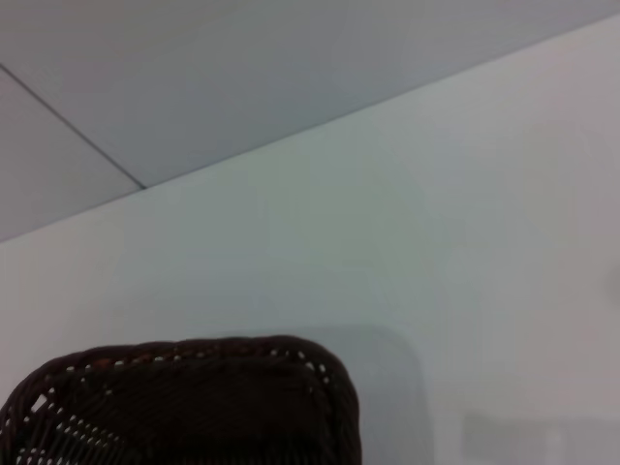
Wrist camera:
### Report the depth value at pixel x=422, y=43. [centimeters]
Approximately 41.1 centimeters.

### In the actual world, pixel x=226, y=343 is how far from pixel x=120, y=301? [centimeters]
Just about 20.4 centimeters.

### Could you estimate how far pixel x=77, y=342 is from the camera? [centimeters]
Roughly 44.8 centimeters from the viewpoint.

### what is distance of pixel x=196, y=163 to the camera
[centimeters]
Around 48.9 centimeters.

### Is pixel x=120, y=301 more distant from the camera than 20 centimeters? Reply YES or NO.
YES

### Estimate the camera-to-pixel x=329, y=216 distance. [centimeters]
Approximately 41.4 centimeters.

